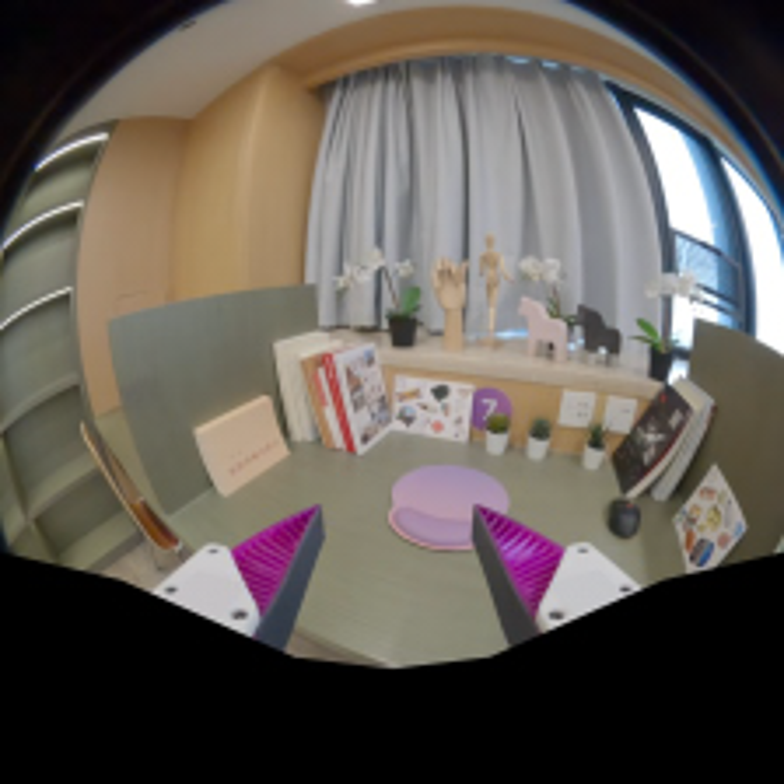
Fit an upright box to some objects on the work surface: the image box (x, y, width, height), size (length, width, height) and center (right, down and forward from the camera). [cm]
purple mouse pad: [388, 466, 120, 84], [22.8, 20.1, 1.6], [9.9, 20.5, 54.4] cm

